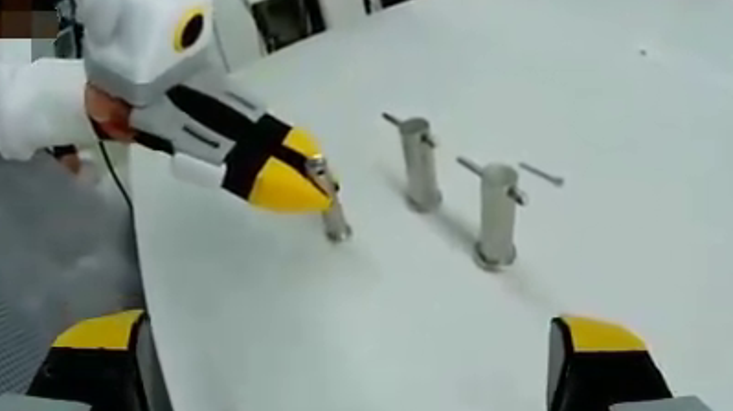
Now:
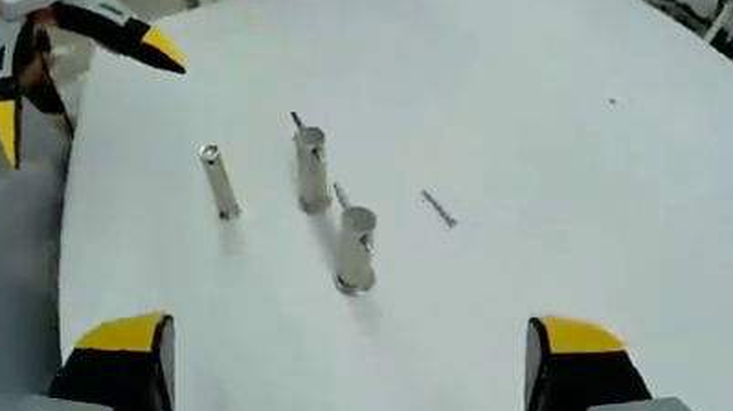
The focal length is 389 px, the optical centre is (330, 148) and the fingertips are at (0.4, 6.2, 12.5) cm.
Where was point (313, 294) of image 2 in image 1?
[457, 278]
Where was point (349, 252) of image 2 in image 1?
[493, 216]
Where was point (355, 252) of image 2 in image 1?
[501, 211]
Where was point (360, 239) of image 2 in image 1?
[508, 193]
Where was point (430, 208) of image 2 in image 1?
[533, 176]
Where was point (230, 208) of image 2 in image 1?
[340, 228]
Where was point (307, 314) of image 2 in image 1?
[458, 297]
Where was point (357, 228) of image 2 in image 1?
[500, 182]
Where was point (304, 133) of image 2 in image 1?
[405, 126]
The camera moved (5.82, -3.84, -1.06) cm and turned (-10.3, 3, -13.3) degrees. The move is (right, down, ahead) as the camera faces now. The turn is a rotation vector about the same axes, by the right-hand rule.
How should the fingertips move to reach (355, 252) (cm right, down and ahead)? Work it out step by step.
In image 1: (501, 211)
Lens distortion: too large to triangulate
Estimated depth ≈ 20.2 cm
Right of the camera = (x − centre x) × depth / focal length = (355 − 330) × 20.2 / 389 = 1.3 cm
Down from the camera = (y − centre y) × depth / focal length = (252 − 148) × 20.2 / 389 = 5.4 cm
From the fingertips = (right, down, depth) − fingertips = (1.3, 5.4, 20.2) − (0.4, 6.2, 12.5) = (0.9, -0.8, 7.7) cm
Between the fingers? no
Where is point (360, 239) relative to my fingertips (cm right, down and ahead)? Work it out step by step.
In image 1: (508, 193)
Lens distortion: too large to triangulate
Estimated depth ≈ 19.2 cm
Right of the camera = (x − centre x) × depth / focal length = (360 − 330) × 19.2 / 389 = 1.5 cm
Down from the camera = (y − centre y) × depth / focal length = (239 − 148) × 19.2 / 389 = 4.5 cm
From the fingertips = (right, down, depth) − fingertips = (1.5, 4.5, 19.2) − (0.4, 6.2, 12.5) = (1.1, -1.7, 6.7) cm
Between the fingers? no
